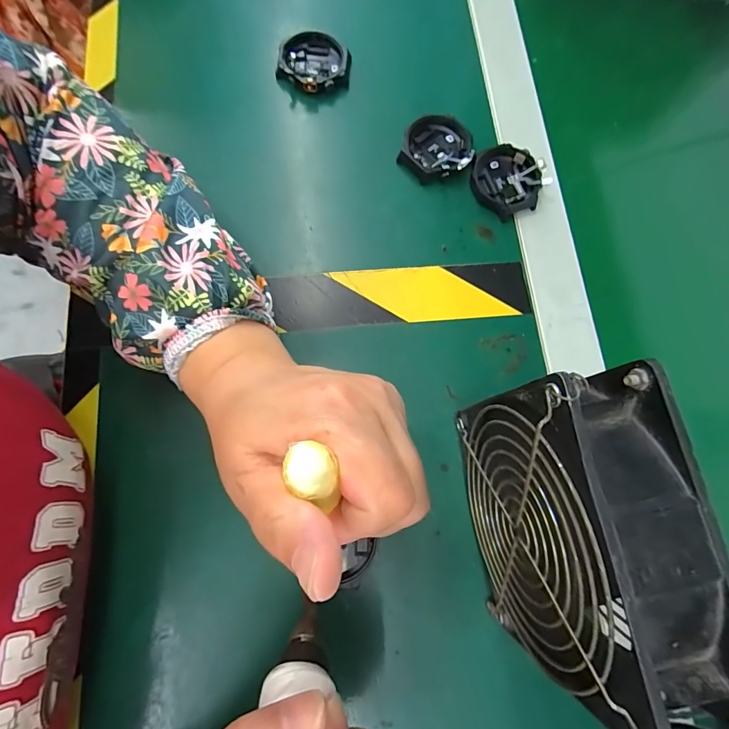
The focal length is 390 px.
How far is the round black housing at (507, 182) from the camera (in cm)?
28.8
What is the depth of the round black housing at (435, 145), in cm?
29.1
